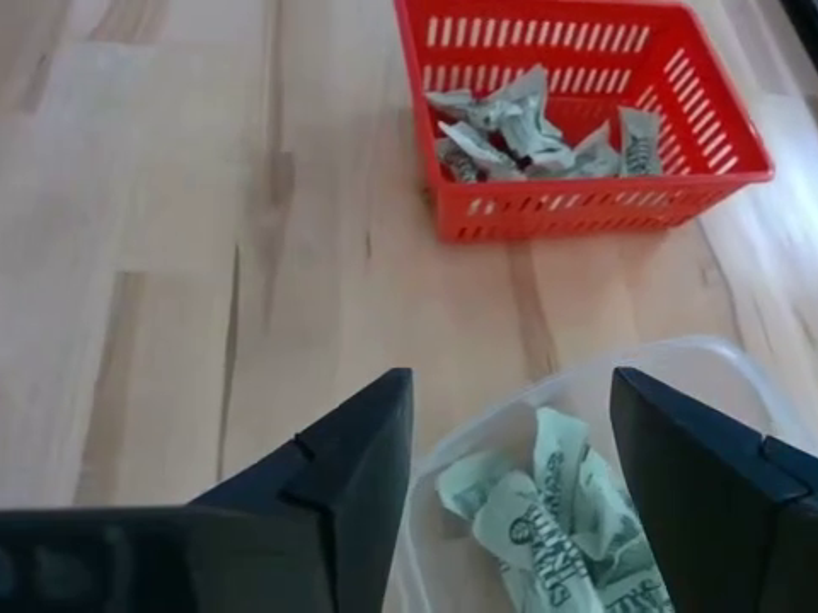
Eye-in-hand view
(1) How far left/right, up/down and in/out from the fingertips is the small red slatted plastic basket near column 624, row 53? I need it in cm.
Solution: Right by 7.0 centimeters, up by 7.6 centimeters and forward by 22.4 centimeters.
